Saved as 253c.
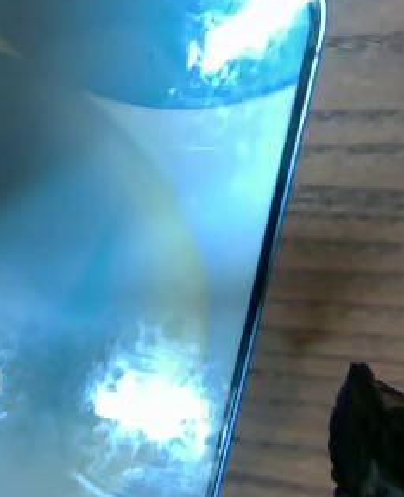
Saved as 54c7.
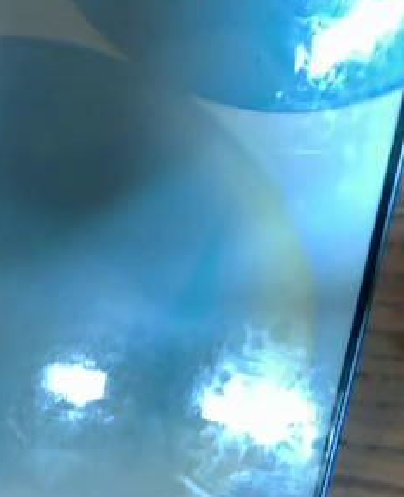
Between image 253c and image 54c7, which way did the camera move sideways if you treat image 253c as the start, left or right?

left

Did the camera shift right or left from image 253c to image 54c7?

left

